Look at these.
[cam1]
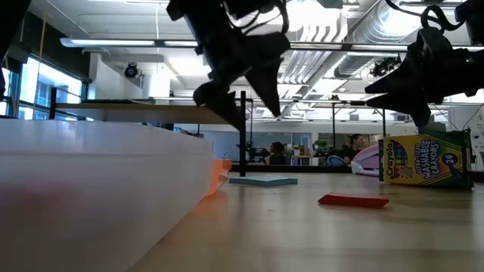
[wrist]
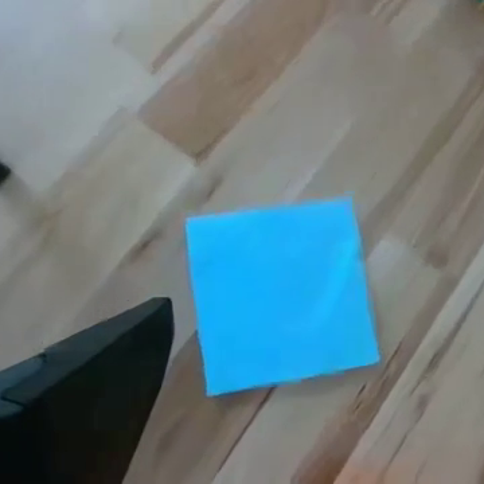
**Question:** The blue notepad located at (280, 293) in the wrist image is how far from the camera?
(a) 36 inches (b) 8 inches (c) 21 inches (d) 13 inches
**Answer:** b

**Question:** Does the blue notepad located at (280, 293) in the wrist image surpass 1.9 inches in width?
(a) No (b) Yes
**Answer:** b

